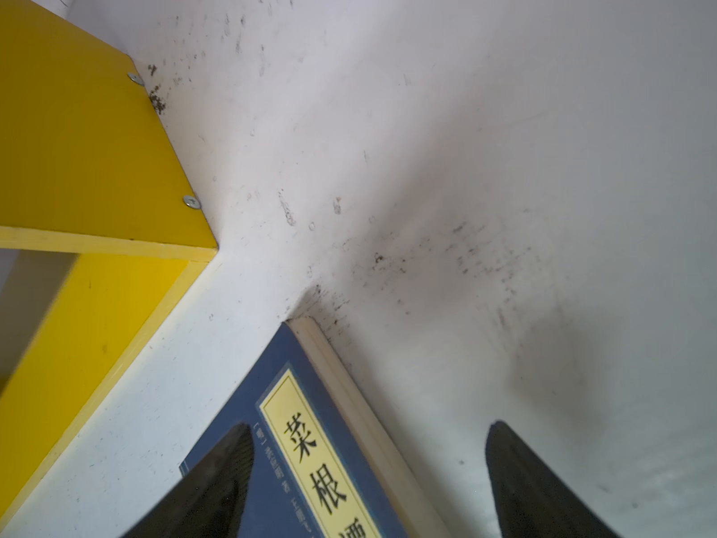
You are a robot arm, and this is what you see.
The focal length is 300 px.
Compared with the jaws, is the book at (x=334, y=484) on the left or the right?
left
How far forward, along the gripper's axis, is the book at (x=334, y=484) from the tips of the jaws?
approximately 1.1 centimeters
